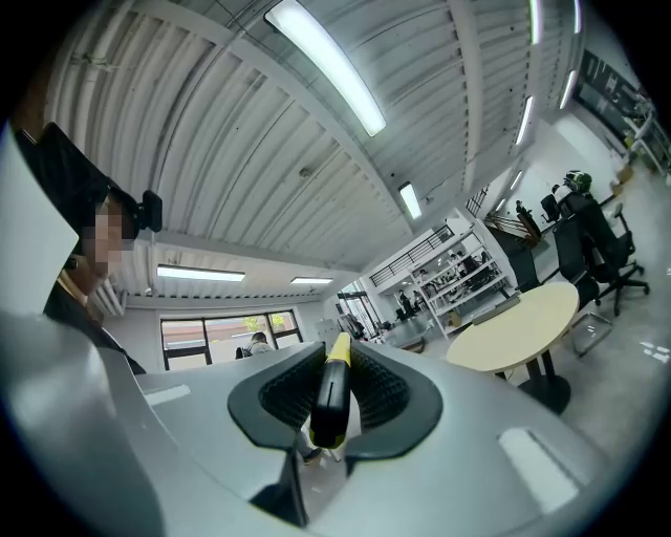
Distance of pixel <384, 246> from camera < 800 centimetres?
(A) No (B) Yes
(B)
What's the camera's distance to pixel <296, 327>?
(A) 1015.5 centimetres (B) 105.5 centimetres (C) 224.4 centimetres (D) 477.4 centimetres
(D)
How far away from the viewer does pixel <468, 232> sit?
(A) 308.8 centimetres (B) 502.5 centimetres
(A)
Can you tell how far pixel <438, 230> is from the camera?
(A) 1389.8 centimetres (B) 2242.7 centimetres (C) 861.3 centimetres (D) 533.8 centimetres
(C)
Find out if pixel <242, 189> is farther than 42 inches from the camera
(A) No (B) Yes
(B)
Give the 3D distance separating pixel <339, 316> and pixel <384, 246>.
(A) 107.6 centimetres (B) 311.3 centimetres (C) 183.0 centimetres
(B)
